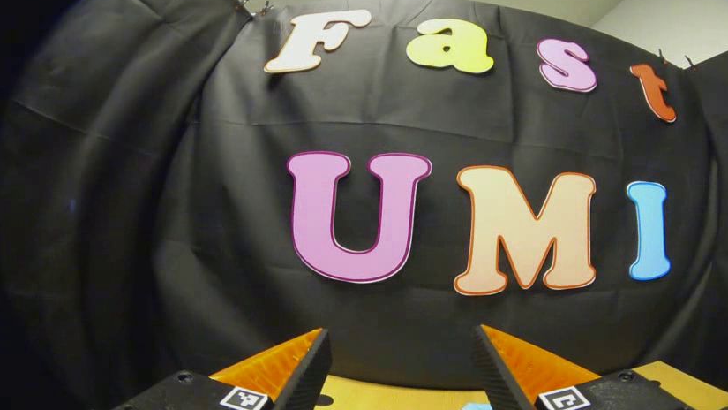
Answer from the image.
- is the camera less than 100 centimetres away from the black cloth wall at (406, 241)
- Yes
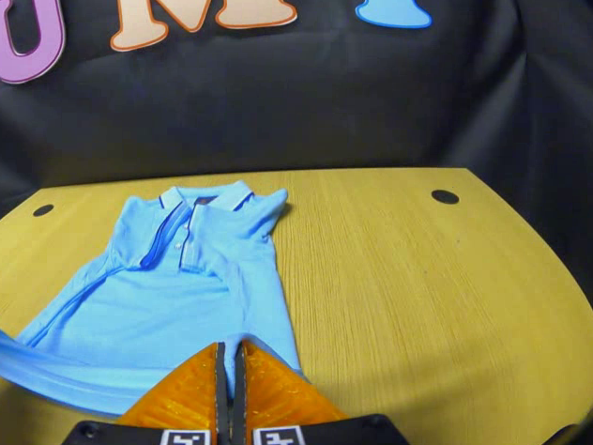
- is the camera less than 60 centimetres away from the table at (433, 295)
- Yes
